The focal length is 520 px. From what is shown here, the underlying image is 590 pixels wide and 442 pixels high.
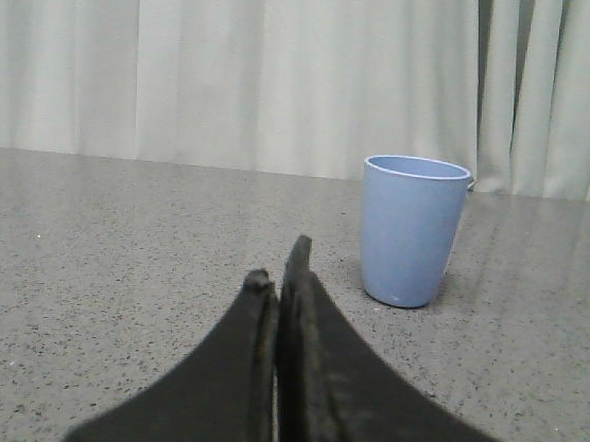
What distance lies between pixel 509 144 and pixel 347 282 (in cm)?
48.6

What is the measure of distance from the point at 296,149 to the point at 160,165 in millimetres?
207

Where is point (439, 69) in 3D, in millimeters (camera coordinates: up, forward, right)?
(222, 755, 212)

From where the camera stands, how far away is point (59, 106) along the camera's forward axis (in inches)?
30.14

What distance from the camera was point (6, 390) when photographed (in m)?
0.270

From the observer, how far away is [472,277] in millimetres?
480

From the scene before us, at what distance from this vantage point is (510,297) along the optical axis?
44.4 cm

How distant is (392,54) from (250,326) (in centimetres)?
71.6

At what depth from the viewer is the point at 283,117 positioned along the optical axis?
0.780 m

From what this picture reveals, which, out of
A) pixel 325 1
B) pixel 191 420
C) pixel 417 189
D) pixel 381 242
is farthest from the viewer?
pixel 325 1

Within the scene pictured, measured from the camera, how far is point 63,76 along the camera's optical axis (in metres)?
0.751

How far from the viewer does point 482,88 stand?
766mm

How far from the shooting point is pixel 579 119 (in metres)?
0.784

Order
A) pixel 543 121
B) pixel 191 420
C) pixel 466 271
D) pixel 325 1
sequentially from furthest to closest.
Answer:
pixel 543 121 > pixel 325 1 > pixel 466 271 > pixel 191 420

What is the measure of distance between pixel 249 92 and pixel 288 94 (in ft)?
0.187

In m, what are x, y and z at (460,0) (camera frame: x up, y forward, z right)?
(0.307, 0.715, 0.230)

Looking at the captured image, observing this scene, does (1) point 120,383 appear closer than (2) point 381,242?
Yes

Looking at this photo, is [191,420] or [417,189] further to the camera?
[417,189]

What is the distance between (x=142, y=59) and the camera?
73.8cm

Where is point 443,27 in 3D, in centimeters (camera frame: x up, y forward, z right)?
(27.7, 73.5, 21.1)

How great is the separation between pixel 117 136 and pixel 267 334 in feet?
2.424

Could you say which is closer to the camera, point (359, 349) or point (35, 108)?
point (359, 349)

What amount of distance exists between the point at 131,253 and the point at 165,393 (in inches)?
15.77
